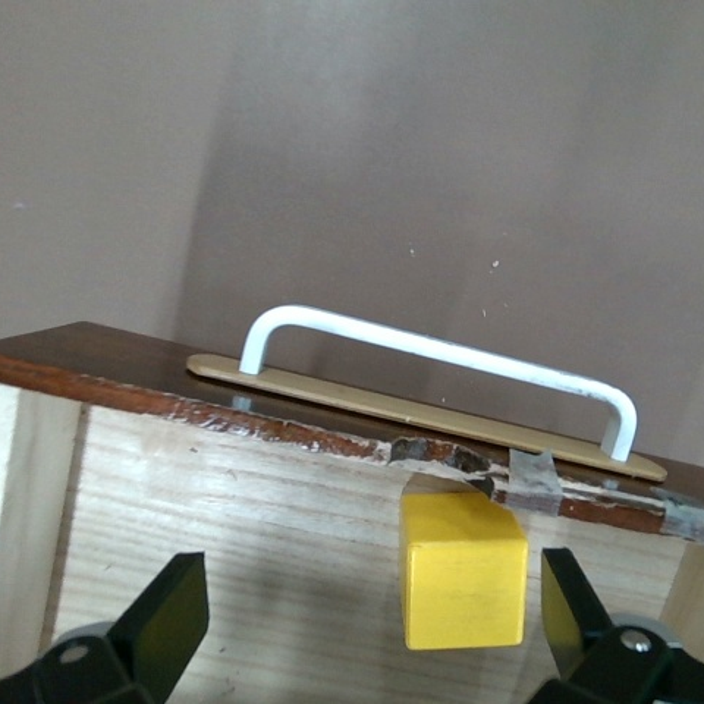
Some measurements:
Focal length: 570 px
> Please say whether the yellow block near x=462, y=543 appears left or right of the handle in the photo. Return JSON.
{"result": "left"}
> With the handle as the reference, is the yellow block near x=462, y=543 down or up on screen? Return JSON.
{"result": "down"}
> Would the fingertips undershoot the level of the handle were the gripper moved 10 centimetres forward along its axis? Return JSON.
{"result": false}
